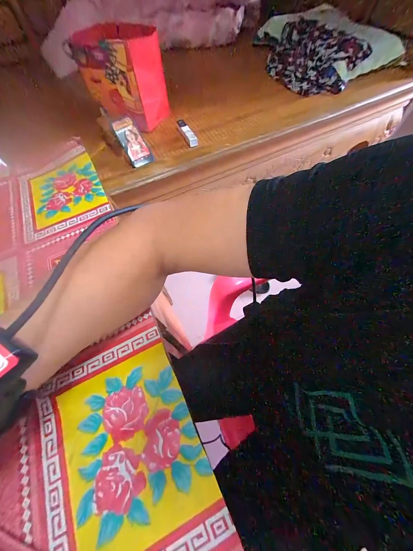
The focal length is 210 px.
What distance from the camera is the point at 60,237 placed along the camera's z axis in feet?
0.838

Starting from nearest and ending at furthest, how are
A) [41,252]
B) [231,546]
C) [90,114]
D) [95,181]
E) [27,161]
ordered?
[231,546], [41,252], [95,181], [90,114], [27,161]

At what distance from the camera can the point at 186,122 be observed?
78.7cm

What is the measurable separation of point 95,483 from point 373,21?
5.473ft

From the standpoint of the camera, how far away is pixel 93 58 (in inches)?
24.89

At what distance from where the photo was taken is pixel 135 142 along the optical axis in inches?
27.70

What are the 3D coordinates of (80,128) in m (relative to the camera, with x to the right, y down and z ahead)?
(-0.511, -0.598, 0.832)

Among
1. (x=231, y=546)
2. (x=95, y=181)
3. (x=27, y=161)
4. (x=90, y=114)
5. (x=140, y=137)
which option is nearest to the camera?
(x=231, y=546)

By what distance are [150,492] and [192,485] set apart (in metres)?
0.029

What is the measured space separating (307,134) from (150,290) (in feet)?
3.230

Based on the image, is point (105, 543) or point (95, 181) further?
point (95, 181)

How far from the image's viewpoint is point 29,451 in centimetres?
15.8

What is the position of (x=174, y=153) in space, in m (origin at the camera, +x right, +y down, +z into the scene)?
(-0.116, -0.433, 0.730)

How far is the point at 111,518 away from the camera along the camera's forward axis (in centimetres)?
13.6

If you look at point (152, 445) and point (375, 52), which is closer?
point (152, 445)

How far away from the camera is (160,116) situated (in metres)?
0.855

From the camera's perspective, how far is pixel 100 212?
0.896 feet

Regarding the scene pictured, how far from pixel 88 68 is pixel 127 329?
902mm

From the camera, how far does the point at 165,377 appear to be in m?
0.172

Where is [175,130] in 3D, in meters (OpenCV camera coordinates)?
(-0.116, -0.546, 0.773)

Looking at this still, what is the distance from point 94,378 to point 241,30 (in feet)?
5.904

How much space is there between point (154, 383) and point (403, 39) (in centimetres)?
148.1

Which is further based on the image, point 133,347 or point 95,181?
point 95,181
